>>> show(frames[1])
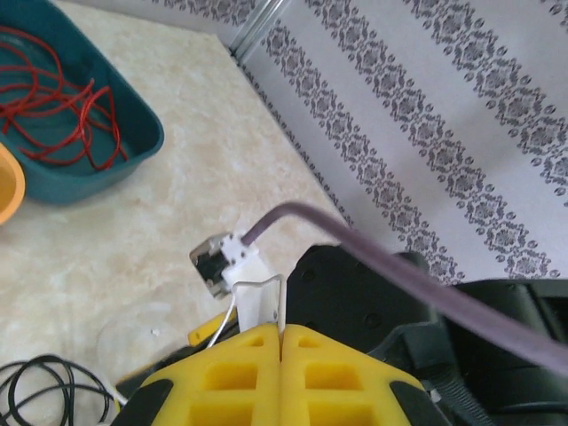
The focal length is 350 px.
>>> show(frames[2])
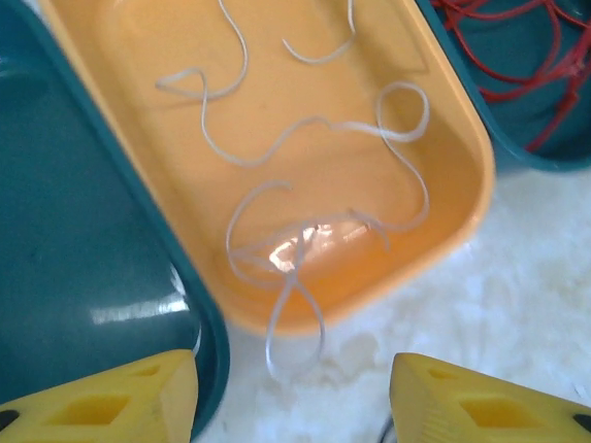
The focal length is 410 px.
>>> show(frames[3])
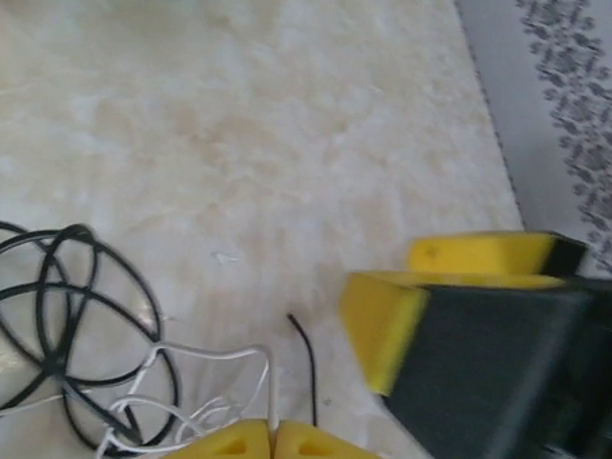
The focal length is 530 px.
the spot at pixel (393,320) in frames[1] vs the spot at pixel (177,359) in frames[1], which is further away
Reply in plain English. Checking the spot at pixel (393,320) in frames[1] against the spot at pixel (177,359) in frames[1], the farther from the camera turns out to be the spot at pixel (177,359) in frames[1].
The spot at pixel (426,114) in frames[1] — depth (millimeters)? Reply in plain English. The camera sees the spot at pixel (426,114) in frames[1] at a depth of 639 millimetres.
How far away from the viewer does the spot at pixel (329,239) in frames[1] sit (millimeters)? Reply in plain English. The distance from the camera to the spot at pixel (329,239) in frames[1] is 628 millimetres.
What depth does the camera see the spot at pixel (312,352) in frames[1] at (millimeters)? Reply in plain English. In camera coordinates, the spot at pixel (312,352) in frames[1] has a depth of 74 millimetres.
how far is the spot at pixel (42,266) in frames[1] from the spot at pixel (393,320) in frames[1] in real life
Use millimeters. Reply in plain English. The spot at pixel (42,266) in frames[1] lies at a distance from the spot at pixel (393,320) in frames[1] of about 309 millimetres.
